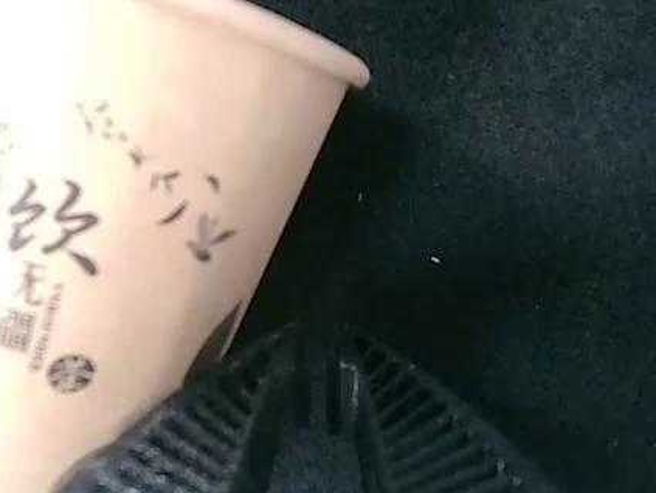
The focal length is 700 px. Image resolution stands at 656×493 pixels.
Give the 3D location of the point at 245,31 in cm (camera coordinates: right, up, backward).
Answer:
(-1.1, 2.8, -9.2)

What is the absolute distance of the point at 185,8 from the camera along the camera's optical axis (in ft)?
0.29

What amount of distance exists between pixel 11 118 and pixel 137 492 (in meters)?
0.05

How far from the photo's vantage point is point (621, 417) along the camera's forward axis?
0.14m

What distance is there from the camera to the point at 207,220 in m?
0.10

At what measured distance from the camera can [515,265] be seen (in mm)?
142

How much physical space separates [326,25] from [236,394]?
80 mm

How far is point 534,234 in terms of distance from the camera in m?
0.14

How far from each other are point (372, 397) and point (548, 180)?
60mm

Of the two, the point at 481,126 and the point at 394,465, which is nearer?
the point at 394,465

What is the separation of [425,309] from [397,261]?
0.038 feet

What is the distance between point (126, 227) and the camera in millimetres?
96

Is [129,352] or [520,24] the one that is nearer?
[129,352]

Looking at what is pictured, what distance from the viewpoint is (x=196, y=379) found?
0.11 meters

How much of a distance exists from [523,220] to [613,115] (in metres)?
0.03

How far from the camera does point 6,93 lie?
3.47 inches

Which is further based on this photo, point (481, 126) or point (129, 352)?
point (481, 126)

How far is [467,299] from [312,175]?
0.04 meters

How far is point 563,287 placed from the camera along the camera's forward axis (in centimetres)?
14.1

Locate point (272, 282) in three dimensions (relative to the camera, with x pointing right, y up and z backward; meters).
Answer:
(-0.012, -0.008, -0.152)

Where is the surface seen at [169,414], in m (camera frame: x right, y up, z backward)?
(-0.023, -0.025, -0.106)
